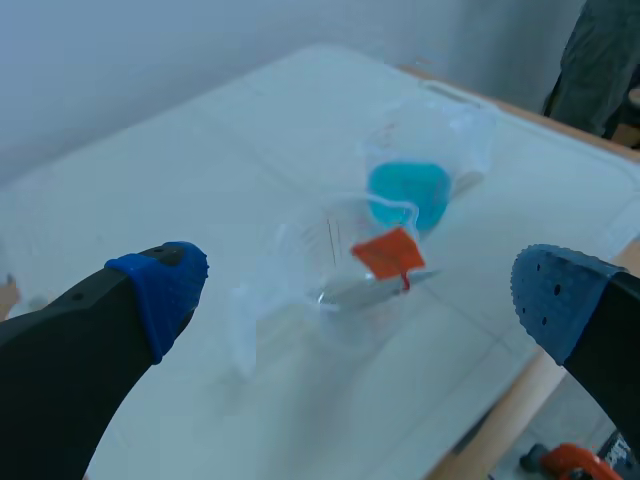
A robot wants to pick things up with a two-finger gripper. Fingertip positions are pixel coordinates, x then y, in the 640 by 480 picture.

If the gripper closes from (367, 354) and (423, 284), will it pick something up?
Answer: No

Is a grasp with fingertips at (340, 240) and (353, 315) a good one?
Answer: No

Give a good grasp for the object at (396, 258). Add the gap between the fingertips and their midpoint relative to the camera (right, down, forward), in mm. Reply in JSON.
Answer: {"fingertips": [[341, 261], [434, 265]], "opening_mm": 72, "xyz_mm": [50, 12, 307]}

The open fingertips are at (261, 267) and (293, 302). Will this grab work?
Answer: Yes

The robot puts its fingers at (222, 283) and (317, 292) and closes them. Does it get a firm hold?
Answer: Yes

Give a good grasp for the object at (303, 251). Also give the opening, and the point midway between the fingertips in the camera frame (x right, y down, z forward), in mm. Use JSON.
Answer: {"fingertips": [[228, 281], [332, 270]], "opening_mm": 82, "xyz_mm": [-33, 22, 307]}

